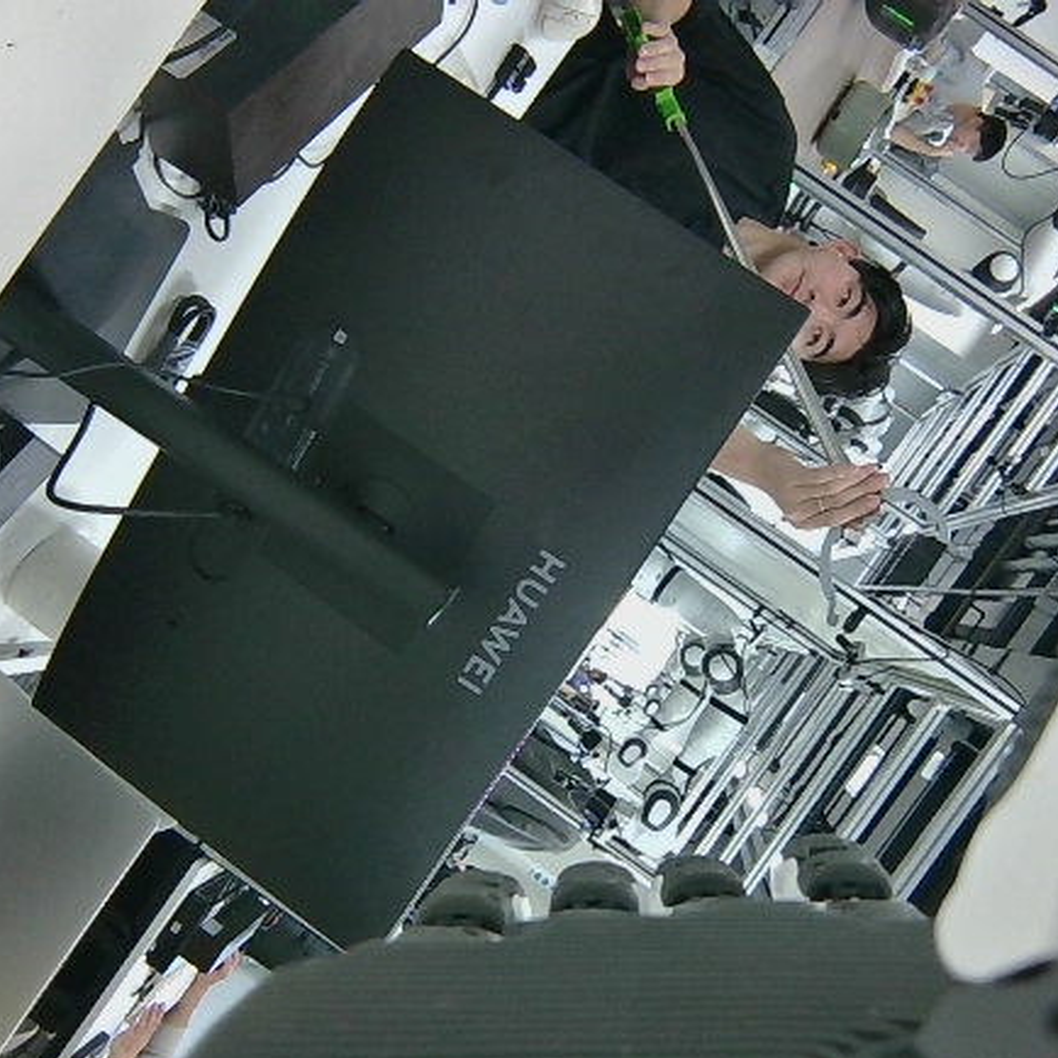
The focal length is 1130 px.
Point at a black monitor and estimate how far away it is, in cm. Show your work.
Pixel: (535, 359)
Edges: (181, 822), (605, 181)
Size in pixels = √((605 − 181)² + (822 − 181)²) = 769 px
Real size ≈ 52.4 cm
Distance = focal length × real size ÷ size in pixels = 1130 × 52.4 ÷ 769 = 77.0 cm
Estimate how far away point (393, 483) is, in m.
0.737
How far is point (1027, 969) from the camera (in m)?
0.078
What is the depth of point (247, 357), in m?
0.752
